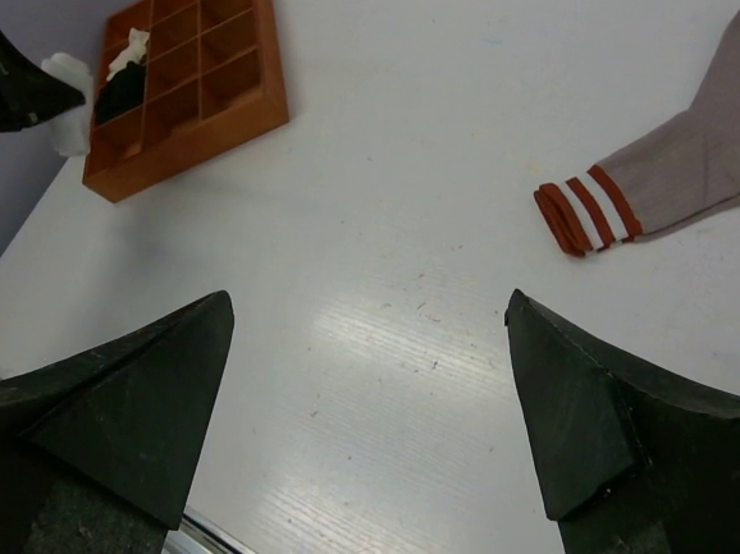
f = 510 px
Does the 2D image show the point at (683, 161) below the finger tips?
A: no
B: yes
A: no
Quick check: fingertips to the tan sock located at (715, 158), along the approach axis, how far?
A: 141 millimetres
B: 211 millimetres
B: 211 millimetres
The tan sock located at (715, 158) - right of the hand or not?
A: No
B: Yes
B: Yes
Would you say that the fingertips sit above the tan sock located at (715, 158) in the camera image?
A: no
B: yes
A: no
